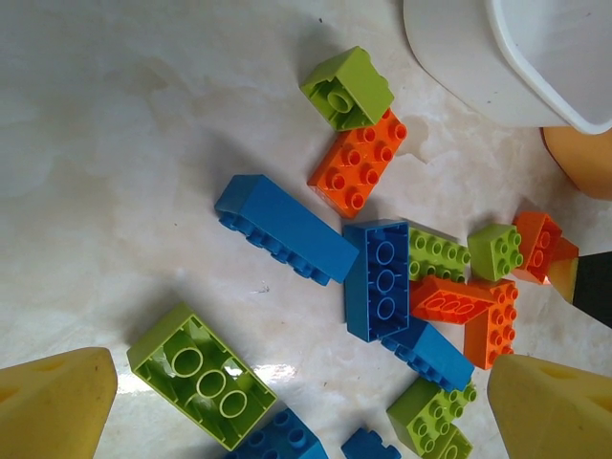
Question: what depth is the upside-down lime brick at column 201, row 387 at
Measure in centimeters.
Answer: 16.3 centimeters.

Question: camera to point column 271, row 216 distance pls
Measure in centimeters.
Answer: 15.7 centimeters.

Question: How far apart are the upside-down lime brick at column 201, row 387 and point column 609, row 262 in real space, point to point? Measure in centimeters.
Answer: 27.6 centimeters.

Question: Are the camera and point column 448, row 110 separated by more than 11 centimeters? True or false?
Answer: True.

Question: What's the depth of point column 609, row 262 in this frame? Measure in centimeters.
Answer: 25.5 centimeters.

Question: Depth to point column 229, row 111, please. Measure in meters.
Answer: 0.174 meters.

